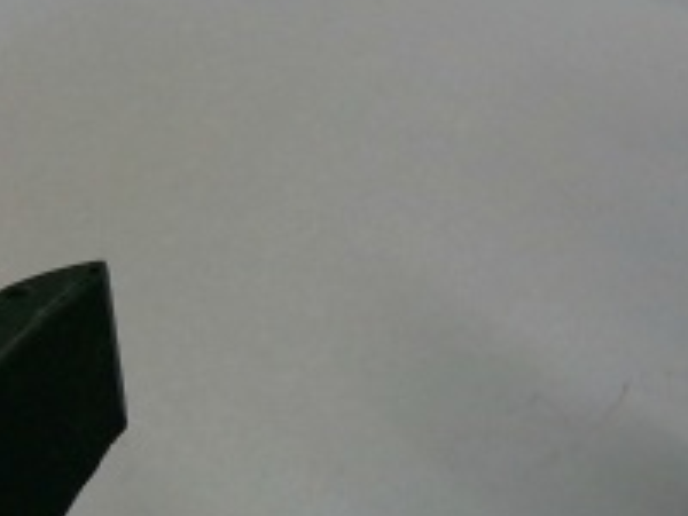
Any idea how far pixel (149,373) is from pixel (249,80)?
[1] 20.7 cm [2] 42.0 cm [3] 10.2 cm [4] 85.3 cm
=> [3]
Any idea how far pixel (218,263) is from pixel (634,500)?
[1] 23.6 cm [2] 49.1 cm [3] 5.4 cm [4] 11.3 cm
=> [4]
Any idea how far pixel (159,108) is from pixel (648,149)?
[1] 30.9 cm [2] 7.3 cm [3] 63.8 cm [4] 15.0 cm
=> [4]
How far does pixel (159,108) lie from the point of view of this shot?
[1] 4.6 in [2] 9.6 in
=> [2]
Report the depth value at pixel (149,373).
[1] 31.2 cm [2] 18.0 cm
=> [2]
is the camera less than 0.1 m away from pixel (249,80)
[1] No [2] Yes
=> [1]
